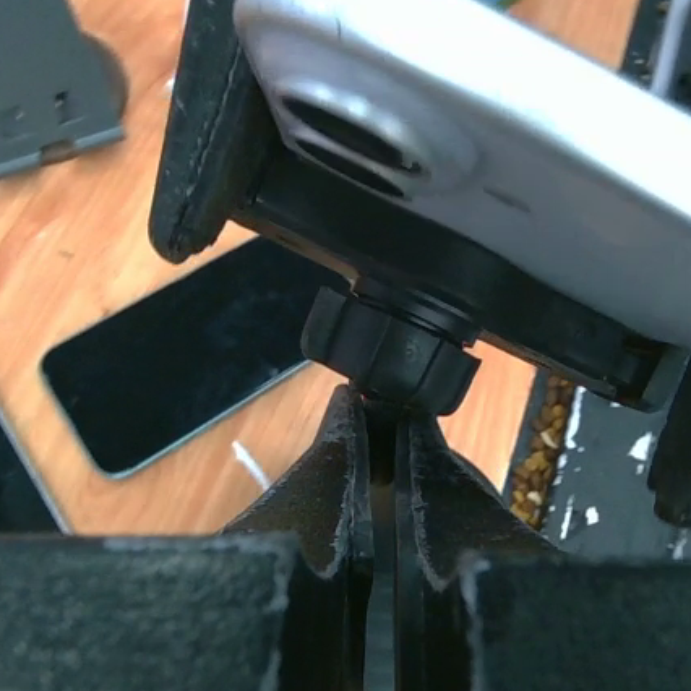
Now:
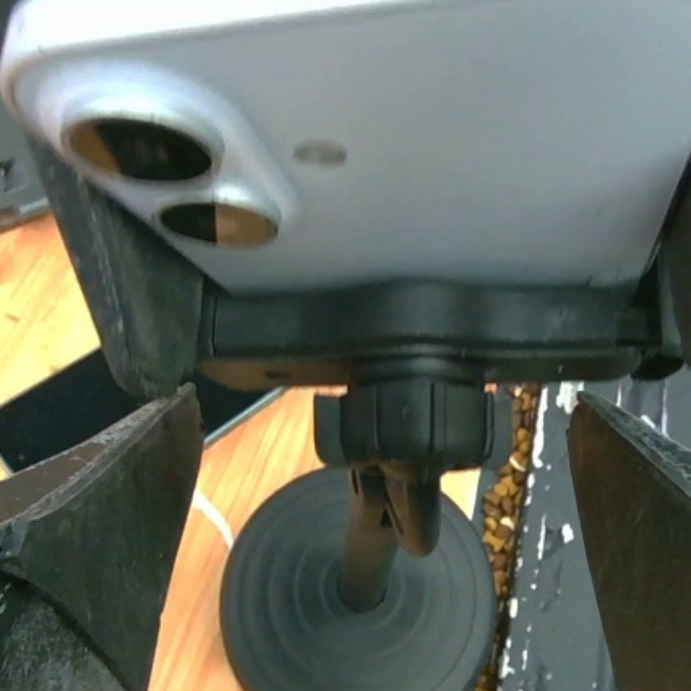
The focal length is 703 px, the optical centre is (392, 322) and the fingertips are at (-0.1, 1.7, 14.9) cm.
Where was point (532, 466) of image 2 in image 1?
[565, 445]
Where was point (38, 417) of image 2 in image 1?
[92, 360]
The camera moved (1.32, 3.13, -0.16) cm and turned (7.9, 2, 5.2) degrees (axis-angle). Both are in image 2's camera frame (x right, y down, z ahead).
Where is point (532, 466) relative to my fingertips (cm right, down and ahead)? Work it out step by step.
In image 1: (565, 445)
Lens distortion: small
With the camera's turn undone = (565, 445) rotated by (-7.9, -2, -5.2) degrees = (560, 531)
Shift in y = 531 - 466 = 65 px
Pixels from centre = 531 - 322 = 209 px
Depth = (focal length * move down - pixels from centre * move ahead) / shift = (703 * 3.13 - 209 * (-0.16)) / 65 = (2200.39 - (-33.44)) / 65 = 2233.83 / 65 = 34.4 cm
Right of the camera = (x - centre x) * depth / focal length = (532 - 392) * 34.4 / 703 = 6.9 cm
Down from the camera = (y - centre y) * depth / focal length = (466 - 322) * 34.4 / 703 = 7.0 cm
Offset = (right, down, depth) - fingertips = (6.9, 7.0, 34.4) - (-0.1, 1.7, 14.9) = (7.0, 5.3, 19.5) cm
Would the fingertips close on that exact spot? no
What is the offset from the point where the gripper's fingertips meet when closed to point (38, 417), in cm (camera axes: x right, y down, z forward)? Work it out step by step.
In image 1: (92, 360)
Lens distortion: small
With the camera's turn undone = (92, 360) rotated by (-7.9, -2, -5.2) degrees = (66, 489)
Shift in y = 489 - 417 = 72 px
Pixels from centre = 489 - 322 = 167 px
Depth = (focal length * move down - pixels from centre * move ahead) / shift = (703 * 3.13 - 167 * (-0.16)) / 72 = (2200.39 - (-26.72)) / 72 = 2227.11 / 72 = 30.9 cm
Right of the camera ~ -15.7 cm
Down from the camera ~ 4.2 cm
Offset = (right, down, depth) - fingertips = (-15.7, 4.2, 30.9) - (-0.1, 1.7, 14.9) = (-15.6, 2.5, 16.0) cm
Would the fingertips close on that exact spot? no
